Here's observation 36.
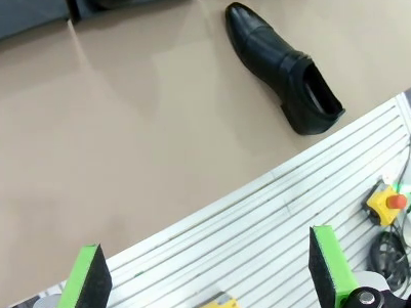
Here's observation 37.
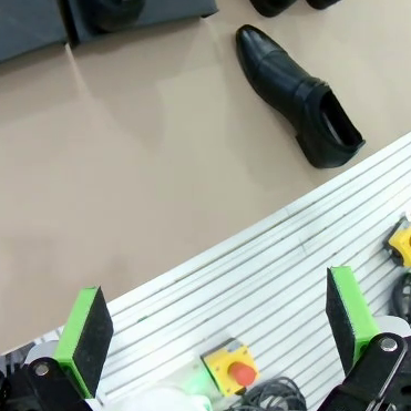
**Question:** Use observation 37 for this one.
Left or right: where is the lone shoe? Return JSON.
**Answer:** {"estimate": "right"}

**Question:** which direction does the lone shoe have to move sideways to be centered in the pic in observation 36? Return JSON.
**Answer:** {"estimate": "left"}

